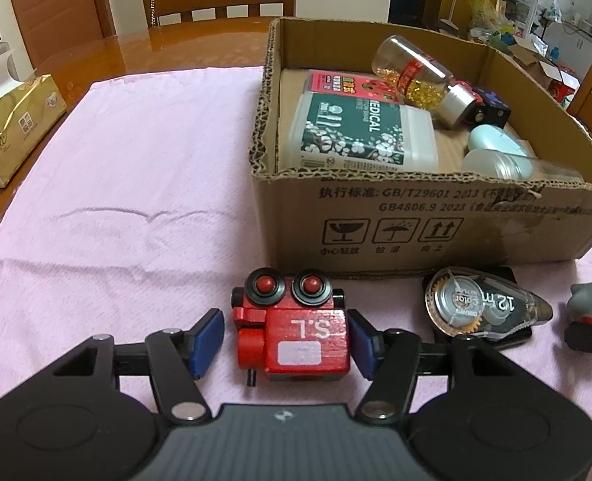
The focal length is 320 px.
### Locate a pink cloth and estimate the distance from the camera (mm).
column 122, row 190, 213 millimetres

### What's the straight distance from the spot at column 81, row 145 over to the spot at column 433, row 315?
As the crow flies, the spot at column 81, row 145 to the spot at column 433, row 315 is 318 millimetres.

### How far is the cardboard box seen at column 438, row 225 from where the picture was taken?
Relative to the camera, the cardboard box seen at column 438, row 225 sits at a depth of 142 millimetres.

